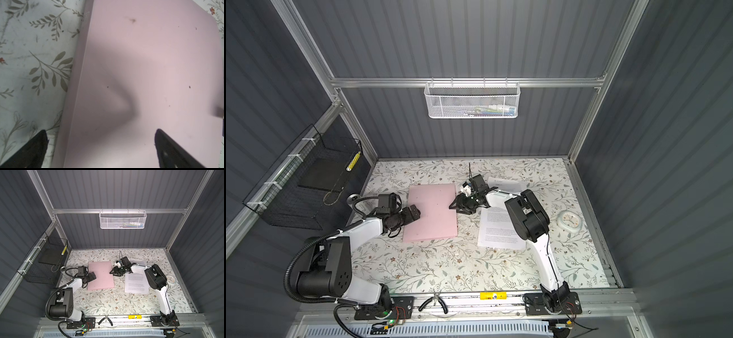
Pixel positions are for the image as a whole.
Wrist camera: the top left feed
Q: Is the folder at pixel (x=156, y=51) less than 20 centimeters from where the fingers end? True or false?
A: true
